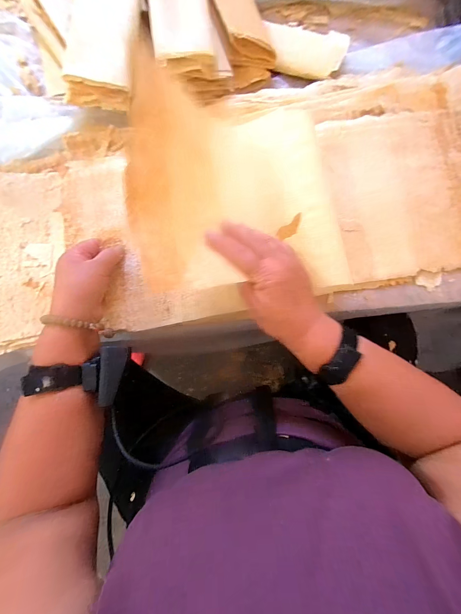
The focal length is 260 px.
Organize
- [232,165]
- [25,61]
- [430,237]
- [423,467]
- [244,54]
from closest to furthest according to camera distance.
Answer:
[423,467]
[232,165]
[430,237]
[244,54]
[25,61]

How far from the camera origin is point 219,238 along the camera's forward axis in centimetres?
29.4

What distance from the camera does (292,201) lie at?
0.35 m

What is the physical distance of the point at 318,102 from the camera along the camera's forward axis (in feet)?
1.46

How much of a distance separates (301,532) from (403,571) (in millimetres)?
68

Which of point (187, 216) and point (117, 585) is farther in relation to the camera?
point (187, 216)

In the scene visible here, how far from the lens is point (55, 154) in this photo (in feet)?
1.47

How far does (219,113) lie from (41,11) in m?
0.41

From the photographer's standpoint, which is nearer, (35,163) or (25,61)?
(35,163)

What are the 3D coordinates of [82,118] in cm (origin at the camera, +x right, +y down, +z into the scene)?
(-25.1, -32.1, 43.6)

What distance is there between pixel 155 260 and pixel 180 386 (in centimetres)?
70.6

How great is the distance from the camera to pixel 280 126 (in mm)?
354

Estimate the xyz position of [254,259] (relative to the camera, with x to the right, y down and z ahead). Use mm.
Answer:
(27, -52, 285)

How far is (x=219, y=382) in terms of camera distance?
863 millimetres

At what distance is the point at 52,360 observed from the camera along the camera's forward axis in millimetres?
293

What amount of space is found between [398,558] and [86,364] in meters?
0.32

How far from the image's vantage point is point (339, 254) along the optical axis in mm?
341

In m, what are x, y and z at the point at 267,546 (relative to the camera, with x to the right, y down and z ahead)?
(0.029, 0.187, 0.200)

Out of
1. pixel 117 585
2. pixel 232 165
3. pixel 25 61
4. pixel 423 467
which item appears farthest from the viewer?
pixel 25 61

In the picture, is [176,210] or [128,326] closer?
[176,210]

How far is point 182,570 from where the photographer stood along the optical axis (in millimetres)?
187

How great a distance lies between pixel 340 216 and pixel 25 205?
0.52 m

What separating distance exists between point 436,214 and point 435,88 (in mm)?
237
